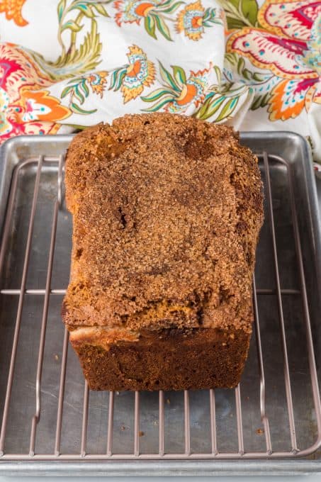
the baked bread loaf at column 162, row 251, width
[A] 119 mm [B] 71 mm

[A] 119 mm

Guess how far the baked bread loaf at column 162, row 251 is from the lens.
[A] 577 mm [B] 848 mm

[A] 577 mm

